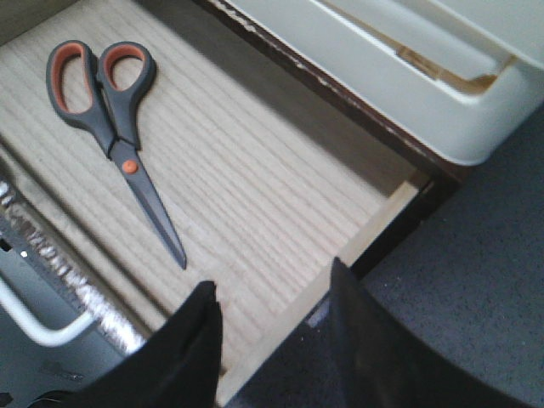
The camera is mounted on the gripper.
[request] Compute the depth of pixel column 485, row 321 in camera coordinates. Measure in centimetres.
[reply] 38.4 centimetres
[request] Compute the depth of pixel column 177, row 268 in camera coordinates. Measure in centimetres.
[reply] 25.9 centimetres
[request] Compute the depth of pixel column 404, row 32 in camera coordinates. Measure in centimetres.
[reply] 17.9 centimetres
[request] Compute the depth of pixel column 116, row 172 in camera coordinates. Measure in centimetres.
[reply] 28.4 centimetres
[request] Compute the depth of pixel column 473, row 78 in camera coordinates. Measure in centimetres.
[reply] 17.6 centimetres
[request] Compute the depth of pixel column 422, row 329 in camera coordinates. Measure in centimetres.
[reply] 37.5 centimetres
